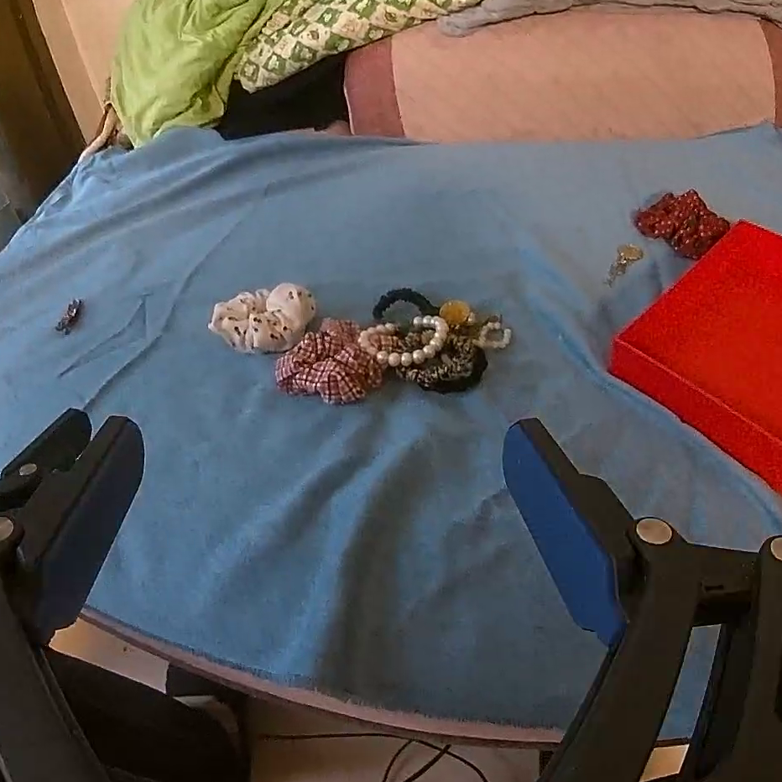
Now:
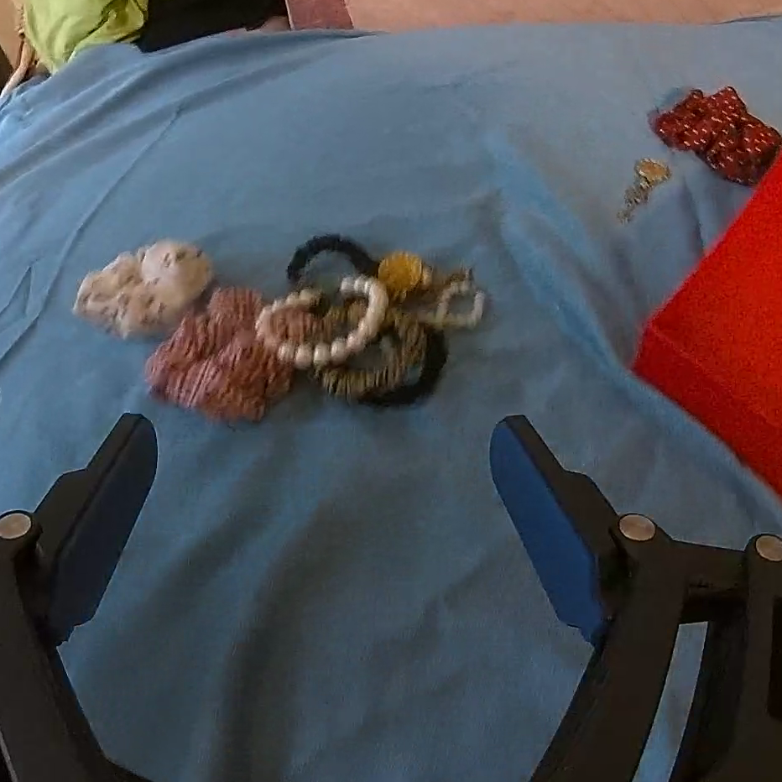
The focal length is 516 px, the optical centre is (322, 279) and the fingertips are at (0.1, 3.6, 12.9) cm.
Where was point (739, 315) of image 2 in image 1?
[685, 338]
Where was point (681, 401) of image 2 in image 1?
[643, 388]
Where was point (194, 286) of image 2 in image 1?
[305, 317]
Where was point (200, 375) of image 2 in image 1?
[323, 368]
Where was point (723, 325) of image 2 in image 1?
[673, 345]
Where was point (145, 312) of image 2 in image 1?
[272, 330]
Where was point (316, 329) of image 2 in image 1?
[401, 344]
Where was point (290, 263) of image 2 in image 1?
[376, 306]
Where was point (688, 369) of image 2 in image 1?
[644, 363]
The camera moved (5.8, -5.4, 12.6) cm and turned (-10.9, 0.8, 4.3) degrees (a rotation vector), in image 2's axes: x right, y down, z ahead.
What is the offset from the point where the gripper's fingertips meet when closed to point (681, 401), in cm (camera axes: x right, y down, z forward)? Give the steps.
Same point in image 1: (643, 388)
Lens distortion: large, but it mostly cancels out here
Corrected for the turn = (643, 388) rotated by (10.9, -0.8, -4.3) degrees = (631, 265)
Parallax in y = 265 - 401 = -136 px
Pixels from centre = 265 - 279 = -14 px
Depth = (focal length * move down - pixels from centre * move ahead) / parallax = (516 * (-5.4) - (-14) * 12.6) / (-136) = (-2786.4 - (-176.4)) / (-136) = -2610 / (-136) = 19.2 cm
Right of the camera: about 16.7 cm
Down from the camera: about 5.6 cm
Offset = (right, down, depth) - fingertips = (16.7, 5.6, 19.2) - (0.1, 3.6, 12.9) = (16.6, 2.0, 6.3) cm
Is that point where the fingertips would close? no
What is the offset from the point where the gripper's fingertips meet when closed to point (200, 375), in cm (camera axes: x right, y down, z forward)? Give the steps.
Same point in image 1: (323, 368)
Lens distortion: small
Corrected for the turn = (323, 368) rotated by (10.9, -0.8, -4.3) degrees = (319, 269)
Parallax in x = 319 - 200 = 119 px
Pixels from centre = 319 - 322 = -3 px
Depth = (focal length * move right - pixels from centre * move ahead) / parallax = (516 * 5.8 - (-3) * 12.6) / 119 = (2992.8 - (-37.8)) / 119 = 3030.6 / 119 = 25.5 cm
Right of the camera: about -6.2 cm
Down from the camera: about 4.9 cm
Offset = (right, down, depth) - fingertips = (-6.2, 4.9, 25.5) - (0.1, 3.6, 12.9) = (-6.3, 1.3, 12.6) cm
Is that point where the fingertips would close? no
